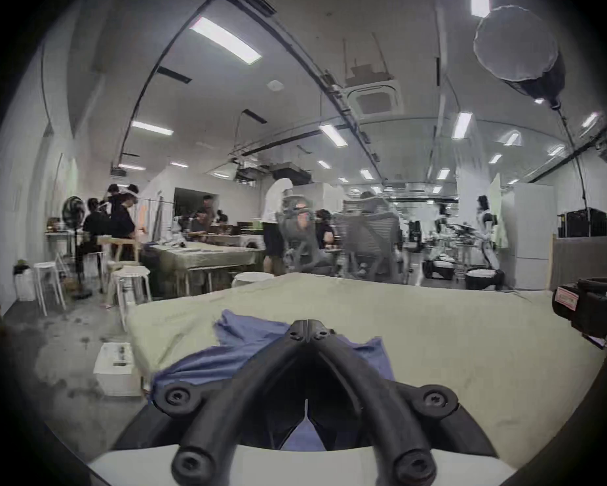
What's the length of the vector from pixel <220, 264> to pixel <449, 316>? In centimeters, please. Approx. 185.6 cm.
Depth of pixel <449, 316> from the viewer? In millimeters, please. Approx. 522 mm.
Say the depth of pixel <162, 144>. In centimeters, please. Approx. 450.6 cm.
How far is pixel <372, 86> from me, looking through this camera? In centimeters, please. Approx. 218.8 cm.
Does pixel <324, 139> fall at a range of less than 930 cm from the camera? Yes.
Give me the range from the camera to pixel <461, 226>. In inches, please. Approx. 88.3 in.
